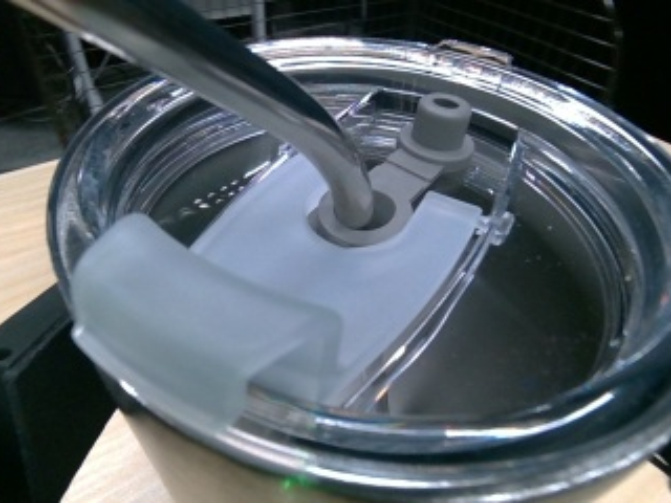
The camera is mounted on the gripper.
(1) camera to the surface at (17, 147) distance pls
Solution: 152.9 centimeters
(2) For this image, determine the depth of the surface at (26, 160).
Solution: 147.6 centimeters
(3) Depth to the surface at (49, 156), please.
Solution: 150.5 centimeters
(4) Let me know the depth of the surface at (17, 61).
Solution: 145.6 centimeters
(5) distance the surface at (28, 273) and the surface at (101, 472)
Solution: 16.4 centimeters
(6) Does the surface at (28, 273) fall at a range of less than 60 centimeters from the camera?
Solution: Yes
